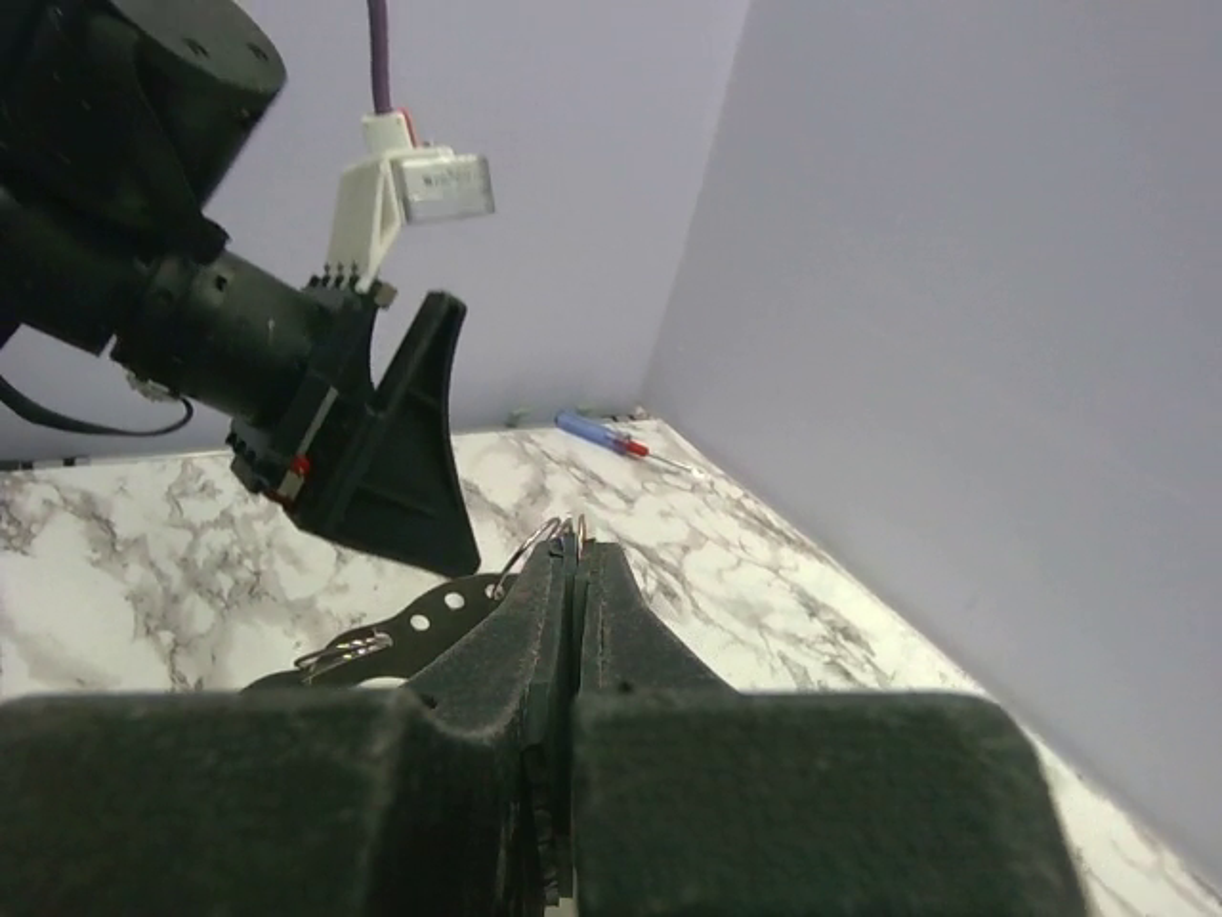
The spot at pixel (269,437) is 0.267 metres above the tabletop.
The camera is 0.422 metres above the tabletop.
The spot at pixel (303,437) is 0.272 metres above the tabletop.
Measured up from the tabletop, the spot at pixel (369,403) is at 0.286 metres.
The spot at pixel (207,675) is 0.000 metres above the tabletop.
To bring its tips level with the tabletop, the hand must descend 0.332 metres.
